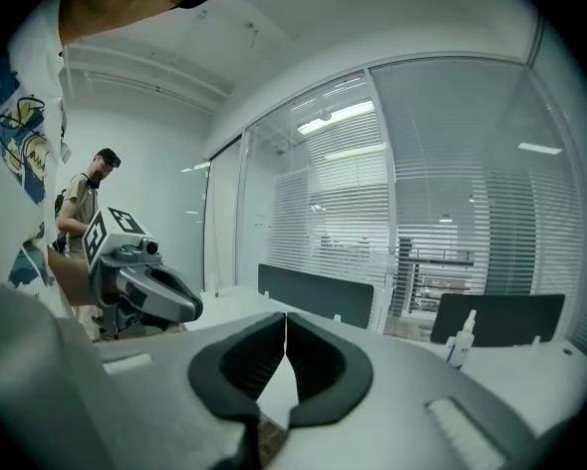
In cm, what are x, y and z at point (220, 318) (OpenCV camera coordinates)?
(-38.1, 44.3, 67.9)

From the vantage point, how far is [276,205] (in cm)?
107.7

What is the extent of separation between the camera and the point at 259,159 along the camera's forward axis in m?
1.226

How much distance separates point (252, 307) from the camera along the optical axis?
850 mm

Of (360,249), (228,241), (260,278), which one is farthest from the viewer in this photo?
(228,241)

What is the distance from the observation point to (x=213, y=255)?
168.5cm

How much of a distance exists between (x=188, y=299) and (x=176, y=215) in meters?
2.183

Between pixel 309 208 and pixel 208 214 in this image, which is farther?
pixel 208 214

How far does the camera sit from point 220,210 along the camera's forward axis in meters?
1.636

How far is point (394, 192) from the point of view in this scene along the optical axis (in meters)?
0.621

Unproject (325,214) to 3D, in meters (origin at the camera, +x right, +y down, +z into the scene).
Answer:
(0.183, -0.120, 0.848)

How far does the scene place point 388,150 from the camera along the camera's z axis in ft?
2.087

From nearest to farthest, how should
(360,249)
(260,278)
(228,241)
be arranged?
(360,249)
(260,278)
(228,241)

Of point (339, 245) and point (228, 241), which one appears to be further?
point (228, 241)

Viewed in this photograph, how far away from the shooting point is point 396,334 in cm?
56.3

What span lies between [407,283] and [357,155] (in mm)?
698

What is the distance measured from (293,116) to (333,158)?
0.581 meters

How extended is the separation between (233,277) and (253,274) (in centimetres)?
29.5

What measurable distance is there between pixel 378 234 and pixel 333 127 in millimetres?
712

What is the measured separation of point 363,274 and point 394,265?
157 millimetres

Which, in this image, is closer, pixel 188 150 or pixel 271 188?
pixel 271 188

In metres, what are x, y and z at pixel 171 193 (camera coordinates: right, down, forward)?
(-1.670, -0.589, 1.681)

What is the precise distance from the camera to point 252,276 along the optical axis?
117.9 centimetres
